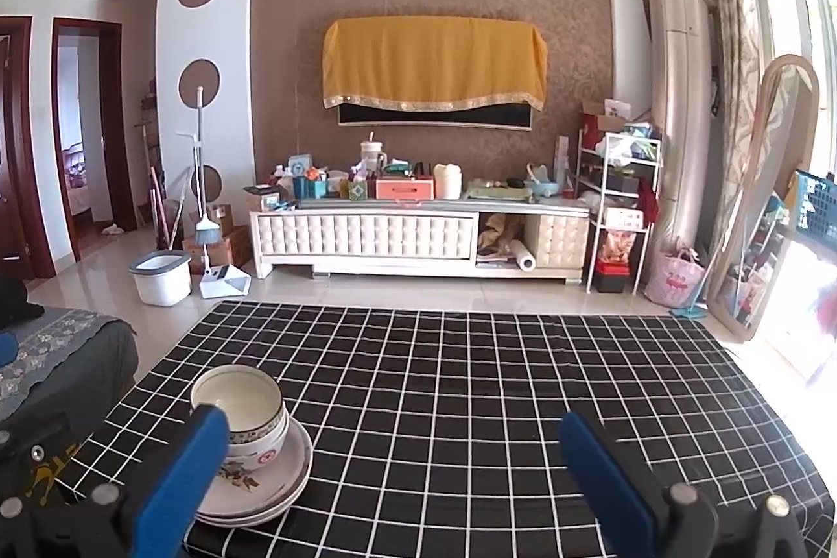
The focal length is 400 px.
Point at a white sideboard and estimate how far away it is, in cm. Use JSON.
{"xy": [346, 237], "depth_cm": 192.7}
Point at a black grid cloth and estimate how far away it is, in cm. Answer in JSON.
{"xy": [440, 504], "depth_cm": 39.9}
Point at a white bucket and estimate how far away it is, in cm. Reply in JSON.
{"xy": [163, 272], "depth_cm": 165.6}
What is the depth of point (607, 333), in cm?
71.8
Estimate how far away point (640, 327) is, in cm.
73.1
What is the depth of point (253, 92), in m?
1.99
